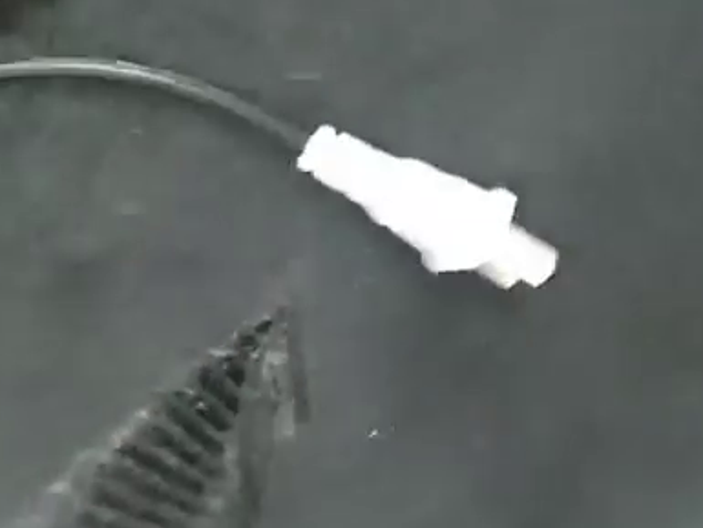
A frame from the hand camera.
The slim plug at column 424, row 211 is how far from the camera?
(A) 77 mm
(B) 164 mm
B
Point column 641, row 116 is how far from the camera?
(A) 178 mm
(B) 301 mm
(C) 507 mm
A
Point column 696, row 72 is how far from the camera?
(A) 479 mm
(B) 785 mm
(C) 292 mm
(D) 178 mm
D
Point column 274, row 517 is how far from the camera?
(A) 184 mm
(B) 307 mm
A
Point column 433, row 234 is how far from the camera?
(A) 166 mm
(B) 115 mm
A
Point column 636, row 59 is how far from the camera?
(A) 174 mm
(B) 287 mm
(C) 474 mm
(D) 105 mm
A
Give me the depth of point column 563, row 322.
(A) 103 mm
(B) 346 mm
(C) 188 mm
C
